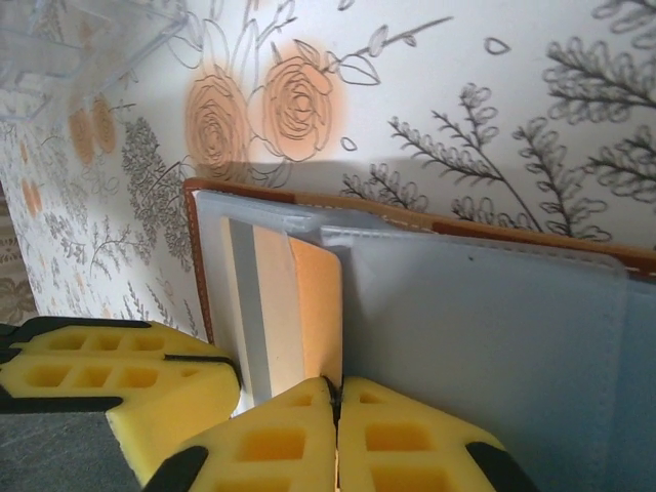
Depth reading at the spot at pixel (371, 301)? 8.2 centimetres
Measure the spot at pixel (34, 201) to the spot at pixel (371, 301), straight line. 41.0 centimetres
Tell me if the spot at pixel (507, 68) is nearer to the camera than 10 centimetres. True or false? true
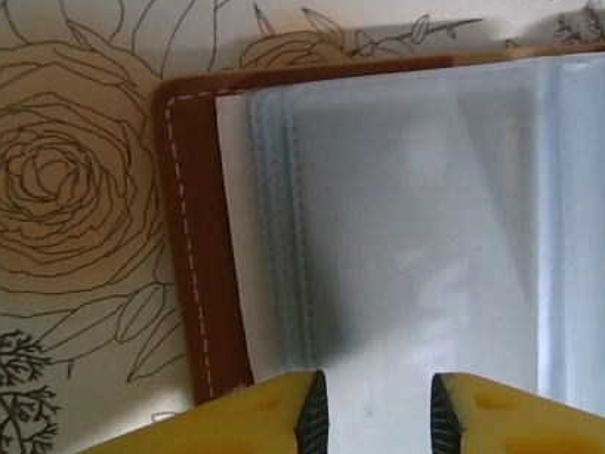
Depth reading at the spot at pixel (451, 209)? 10.7 centimetres
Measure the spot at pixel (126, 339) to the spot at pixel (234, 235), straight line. 2.5 centimetres
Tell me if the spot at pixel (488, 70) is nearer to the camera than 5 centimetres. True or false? false
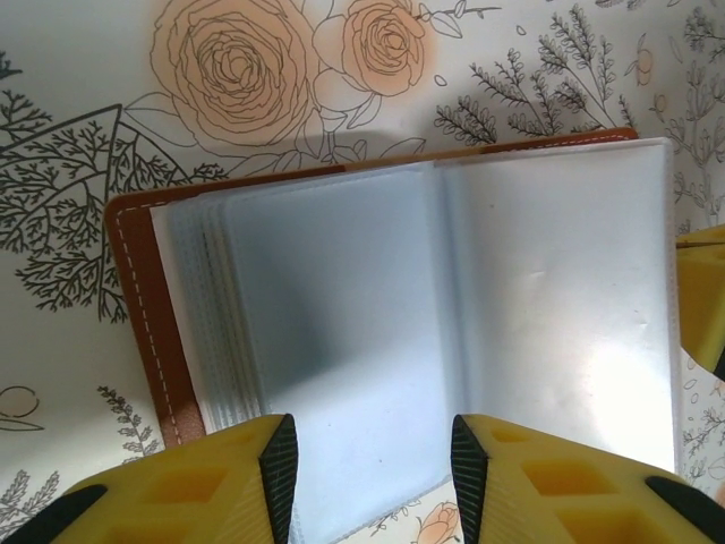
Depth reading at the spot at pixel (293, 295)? 10.7 centimetres
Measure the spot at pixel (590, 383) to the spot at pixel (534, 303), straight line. 3.1 centimetres
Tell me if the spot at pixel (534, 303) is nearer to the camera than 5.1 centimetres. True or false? false
